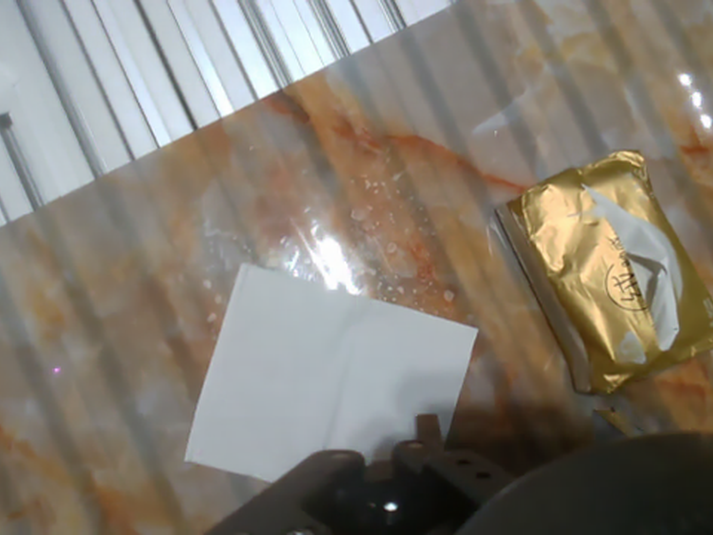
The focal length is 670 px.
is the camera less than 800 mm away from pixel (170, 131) yes
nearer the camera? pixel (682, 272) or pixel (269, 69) Going with pixel (682, 272).
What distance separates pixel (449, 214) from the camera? That's 460 mm.
